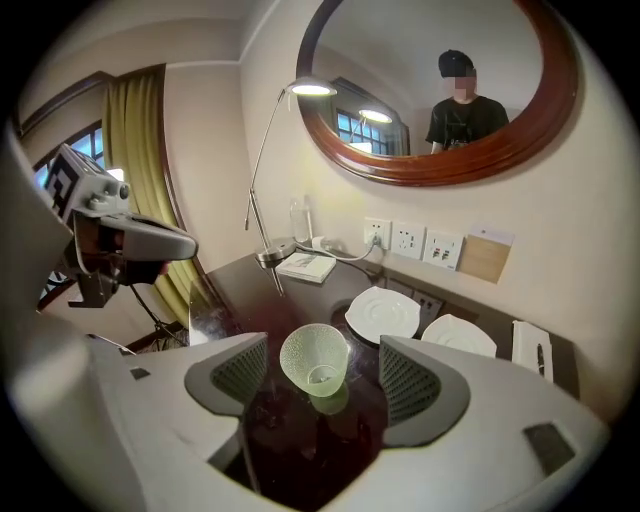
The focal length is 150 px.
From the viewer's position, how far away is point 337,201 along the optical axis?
52.3cm

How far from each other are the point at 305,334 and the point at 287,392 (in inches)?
4.48

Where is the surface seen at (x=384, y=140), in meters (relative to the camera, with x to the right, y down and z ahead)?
(0.157, -0.296, 0.303)

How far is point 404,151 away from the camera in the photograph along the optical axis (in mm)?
280

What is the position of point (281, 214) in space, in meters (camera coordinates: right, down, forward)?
(-0.248, -0.275, 0.892)

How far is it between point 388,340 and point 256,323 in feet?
1.027

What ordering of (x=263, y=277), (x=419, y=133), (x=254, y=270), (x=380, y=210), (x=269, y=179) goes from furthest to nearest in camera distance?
1. (x=269, y=179)
2. (x=254, y=270)
3. (x=263, y=277)
4. (x=380, y=210)
5. (x=419, y=133)

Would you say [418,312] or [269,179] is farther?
[269,179]

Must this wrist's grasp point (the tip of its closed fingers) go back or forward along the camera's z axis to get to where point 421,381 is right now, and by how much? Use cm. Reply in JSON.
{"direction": "back", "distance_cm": 5.0}

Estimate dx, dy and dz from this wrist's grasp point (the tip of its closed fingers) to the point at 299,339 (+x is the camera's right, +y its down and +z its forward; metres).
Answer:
(-0.021, 0.050, 0.072)

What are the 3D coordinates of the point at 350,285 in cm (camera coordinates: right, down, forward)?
(7.8, 7.2, 40.1)

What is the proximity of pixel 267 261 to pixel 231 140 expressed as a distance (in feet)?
3.391

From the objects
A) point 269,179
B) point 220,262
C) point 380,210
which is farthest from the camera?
point 220,262

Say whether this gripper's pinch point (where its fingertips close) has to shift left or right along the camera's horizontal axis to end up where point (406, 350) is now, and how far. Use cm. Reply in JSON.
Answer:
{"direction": "right", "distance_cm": 5.8}

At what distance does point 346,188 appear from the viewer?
0.469m

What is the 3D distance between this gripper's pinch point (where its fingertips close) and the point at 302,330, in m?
0.084

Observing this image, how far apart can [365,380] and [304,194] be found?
2.241 ft

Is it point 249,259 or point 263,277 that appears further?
point 249,259

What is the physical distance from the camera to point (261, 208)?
112.9cm

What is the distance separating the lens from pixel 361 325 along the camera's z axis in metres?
0.270

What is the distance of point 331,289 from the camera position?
39.5 centimetres

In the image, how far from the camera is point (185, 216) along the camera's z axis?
81.2cm

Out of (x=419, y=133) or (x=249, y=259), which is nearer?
(x=419, y=133)

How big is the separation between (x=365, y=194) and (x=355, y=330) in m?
0.374

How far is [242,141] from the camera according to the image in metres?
0.899

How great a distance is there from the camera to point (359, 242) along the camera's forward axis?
0.516 meters

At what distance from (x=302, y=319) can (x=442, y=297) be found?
0.341 m
